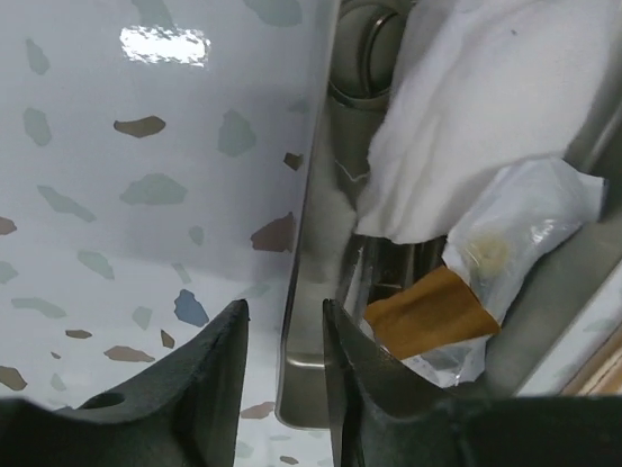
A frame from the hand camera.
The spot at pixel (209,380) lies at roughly 3.3 in from the camera.
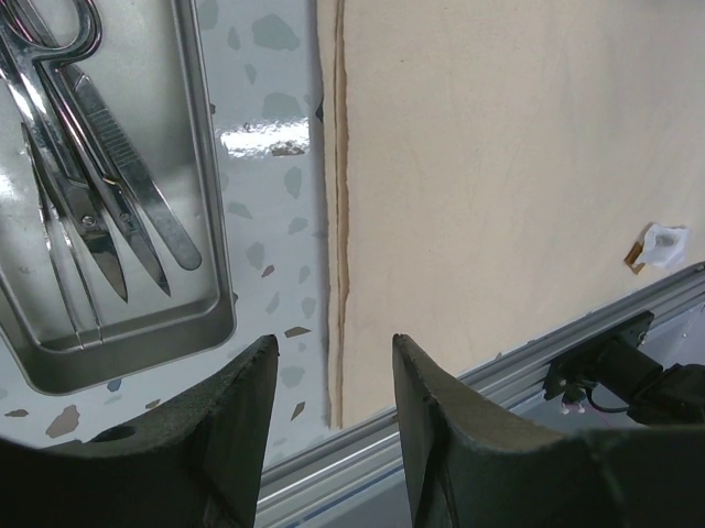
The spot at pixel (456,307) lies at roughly 13.6 in from the camera.
